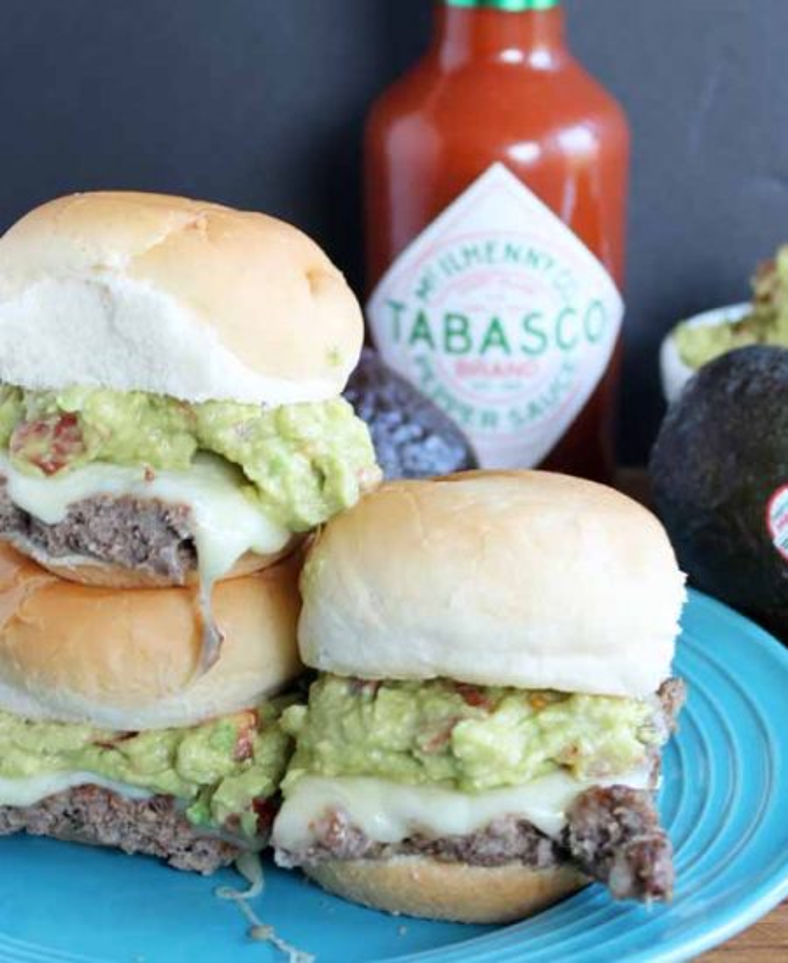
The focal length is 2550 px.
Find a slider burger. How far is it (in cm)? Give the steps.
Location: (484, 699)
Edge pixels: (428, 916), (540, 475)
Apparent span = √((540 − 428)² + (916 − 475)²) = 455 px
Actual span ≈ 8.2 cm
Distance from the camera = focal length × actual span / apparent span = 2550 × 8.2 / 455 = 46.0 cm
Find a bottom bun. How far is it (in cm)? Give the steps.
Location: (449, 888)
Edge pixels: (305, 871), (585, 885)
Apparent span = √((585 − 305)² + (885 − 871)²) = 280 px
Actual span ≈ 5.1 cm
Distance from the camera = focal length × actual span / apparent span = 2550 × 5.1 / 280 = 46.4 cm
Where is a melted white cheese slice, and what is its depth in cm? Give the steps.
Location: (428, 806)
Edge pixels: (277, 816), (648, 785)
Apparent span = √((648 − 277)² + (816 − 785)²) = 372 px
Actual span ≈ 6.8 cm
Distance from the camera = focal length × actual span / apparent span = 2550 × 6.8 / 372 = 46.6 cm
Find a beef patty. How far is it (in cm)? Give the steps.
Location: (585, 837)
Edge pixels: (277, 858), (659, 823)
Apparent span = √((659 − 277)² + (858 − 823)²) = 384 px
Actual span ≈ 6.9 cm
Distance from the camera = focal length × actual span / apparent span = 2550 × 6.9 / 384 = 45.8 cm
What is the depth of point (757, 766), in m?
0.507
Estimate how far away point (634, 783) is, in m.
0.461
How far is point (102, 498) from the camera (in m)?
0.474
